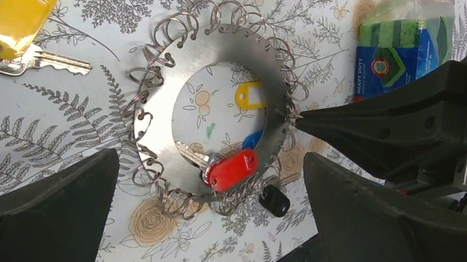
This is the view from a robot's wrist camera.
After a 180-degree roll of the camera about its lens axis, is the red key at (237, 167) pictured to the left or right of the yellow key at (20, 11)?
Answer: left
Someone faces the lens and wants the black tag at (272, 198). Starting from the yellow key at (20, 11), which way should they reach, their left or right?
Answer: left
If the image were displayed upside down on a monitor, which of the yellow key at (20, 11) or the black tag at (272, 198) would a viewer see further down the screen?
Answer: the yellow key
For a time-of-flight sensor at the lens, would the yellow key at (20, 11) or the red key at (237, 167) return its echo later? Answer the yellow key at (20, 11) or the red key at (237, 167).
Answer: the red key
